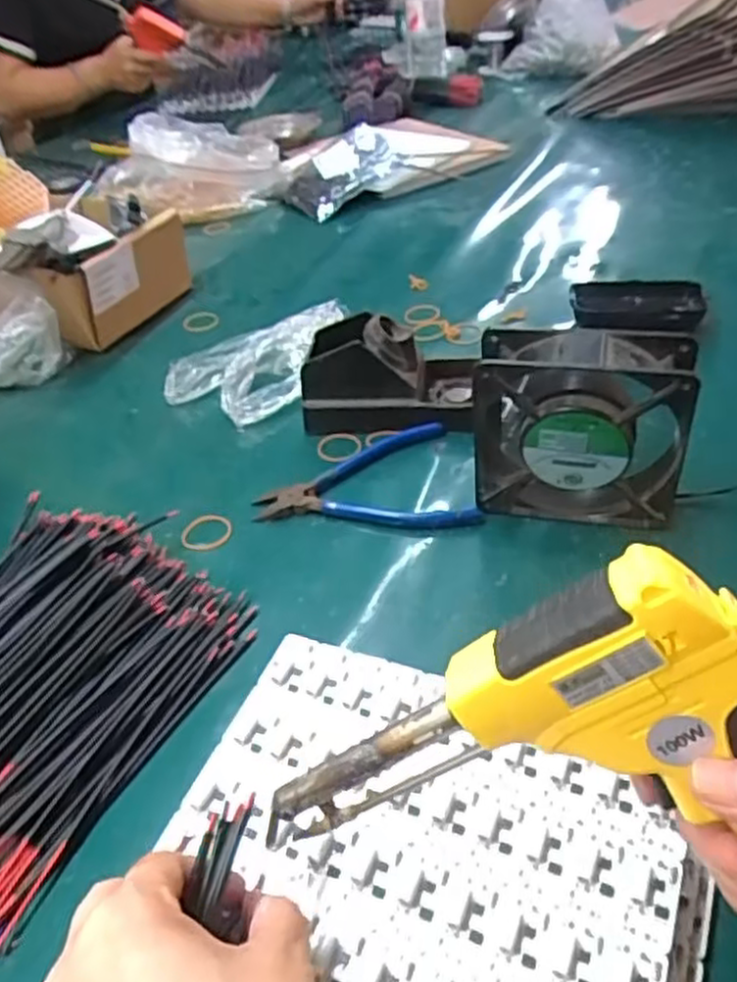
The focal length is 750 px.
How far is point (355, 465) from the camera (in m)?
0.51
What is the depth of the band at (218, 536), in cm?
50.5
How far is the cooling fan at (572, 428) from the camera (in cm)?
45.0
